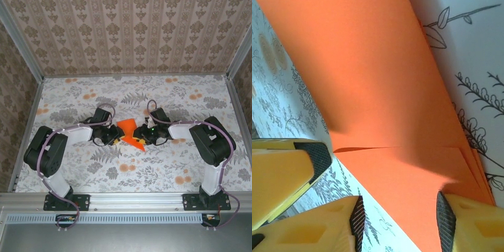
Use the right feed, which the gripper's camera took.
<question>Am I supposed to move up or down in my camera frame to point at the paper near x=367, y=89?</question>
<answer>Up.</answer>
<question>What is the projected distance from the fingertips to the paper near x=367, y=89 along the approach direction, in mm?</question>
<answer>29 millimetres.</answer>
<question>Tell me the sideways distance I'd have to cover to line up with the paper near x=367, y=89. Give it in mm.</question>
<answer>Left 15 millimetres.</answer>
